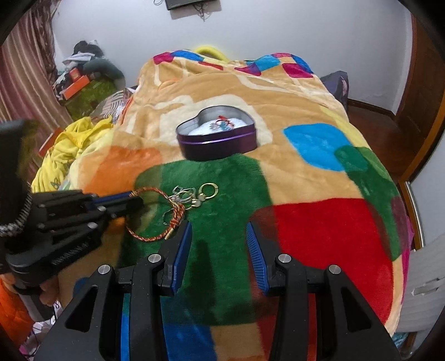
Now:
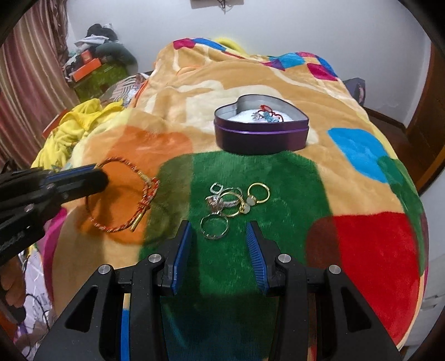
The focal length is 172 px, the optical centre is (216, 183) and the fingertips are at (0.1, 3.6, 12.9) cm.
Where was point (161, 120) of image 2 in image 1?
[139, 138]
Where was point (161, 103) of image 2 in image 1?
[140, 122]
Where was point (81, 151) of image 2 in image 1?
[76, 169]
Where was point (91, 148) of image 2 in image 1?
[84, 166]
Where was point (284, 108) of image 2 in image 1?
[240, 116]
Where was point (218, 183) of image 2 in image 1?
[179, 186]
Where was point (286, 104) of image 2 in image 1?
[240, 112]
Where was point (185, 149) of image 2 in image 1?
[157, 161]
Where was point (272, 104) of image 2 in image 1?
[230, 113]
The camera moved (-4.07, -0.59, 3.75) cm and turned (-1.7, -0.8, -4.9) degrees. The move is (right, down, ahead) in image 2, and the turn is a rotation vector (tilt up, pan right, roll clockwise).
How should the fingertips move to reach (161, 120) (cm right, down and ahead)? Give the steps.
Match in image 1: (139, 138)
Lens distortion: too large to triangulate
Depth by eye ≈ 21.1 cm
Right of the camera ≈ -7.4 cm
Down from the camera ≈ -8.4 cm
Offset = (right, down, depth) - fingertips = (-7.4, -8.4, 21.1) - (0.1, 3.6, 12.9) = (-7.5, -12.0, 8.2) cm
Between the fingers? no
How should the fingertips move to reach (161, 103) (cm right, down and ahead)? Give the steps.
Match in image 1: (140, 122)
Lens distortion: too large to triangulate
Depth by eye ≈ 26.1 cm
Right of the camera ≈ -9.4 cm
Down from the camera ≈ -13.7 cm
Offset = (right, down, depth) - fingertips = (-9.4, -13.7, 26.1) - (0.1, 3.6, 12.9) = (-9.5, -17.3, 13.2) cm
Between the fingers? no
